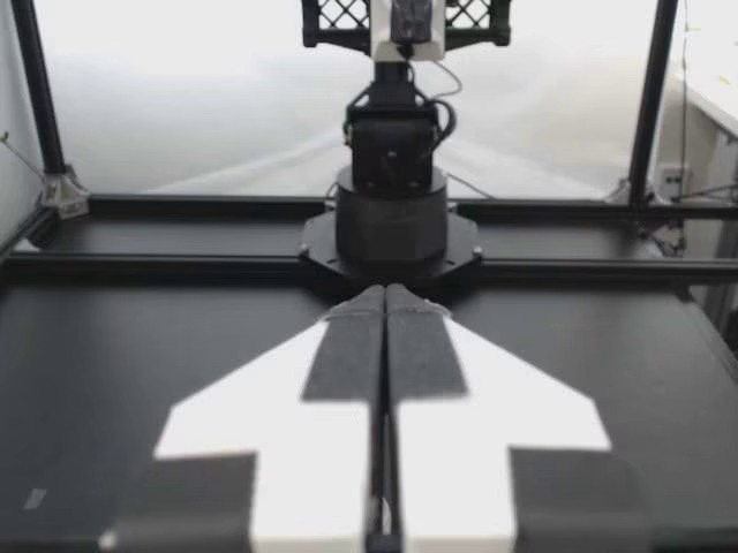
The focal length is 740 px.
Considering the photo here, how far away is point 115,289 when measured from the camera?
76.6 cm

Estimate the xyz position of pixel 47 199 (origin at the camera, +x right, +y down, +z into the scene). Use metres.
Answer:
(-0.437, -0.093, 0.934)

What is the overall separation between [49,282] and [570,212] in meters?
0.609

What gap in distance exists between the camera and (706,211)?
2.989 feet

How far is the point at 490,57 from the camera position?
0.917 m

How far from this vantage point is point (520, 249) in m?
0.843

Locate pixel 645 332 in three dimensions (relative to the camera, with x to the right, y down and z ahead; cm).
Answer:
(23.9, 5.7, 69.4)

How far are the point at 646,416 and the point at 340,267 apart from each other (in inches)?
12.90

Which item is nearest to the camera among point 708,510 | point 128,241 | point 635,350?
point 708,510

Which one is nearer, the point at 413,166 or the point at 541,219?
the point at 413,166

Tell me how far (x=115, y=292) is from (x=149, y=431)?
0.234 m

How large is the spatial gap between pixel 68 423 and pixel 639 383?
468mm

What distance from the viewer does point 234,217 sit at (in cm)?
92.5

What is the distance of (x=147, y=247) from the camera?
2.804ft

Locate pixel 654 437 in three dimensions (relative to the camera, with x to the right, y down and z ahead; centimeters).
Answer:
(20.1, 12.7, 56.4)

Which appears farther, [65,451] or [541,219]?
[541,219]

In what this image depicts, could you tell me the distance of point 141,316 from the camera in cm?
72.0

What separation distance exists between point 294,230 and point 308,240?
0.268ft

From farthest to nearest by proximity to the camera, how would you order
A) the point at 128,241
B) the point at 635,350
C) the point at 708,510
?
the point at 128,241
the point at 635,350
the point at 708,510

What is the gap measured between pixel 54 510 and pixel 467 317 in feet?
1.280

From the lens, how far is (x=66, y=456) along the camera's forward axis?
548 millimetres

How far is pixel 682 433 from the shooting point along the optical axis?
56.8 centimetres

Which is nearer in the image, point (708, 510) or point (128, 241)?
point (708, 510)
